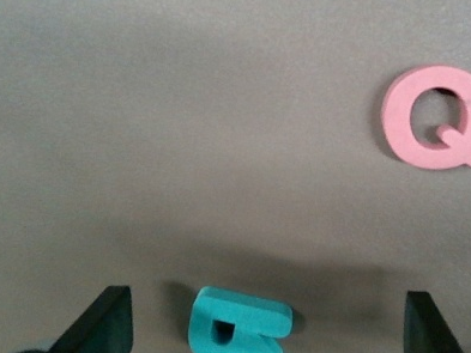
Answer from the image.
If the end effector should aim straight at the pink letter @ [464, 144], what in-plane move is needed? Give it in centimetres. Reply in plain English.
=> 6.1 centimetres right and 6.2 centimetres up, then it's aligned.
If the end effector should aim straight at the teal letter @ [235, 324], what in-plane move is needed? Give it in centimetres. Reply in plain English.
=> 1.1 centimetres left and 0.0 centimetres down, then it's aligned.
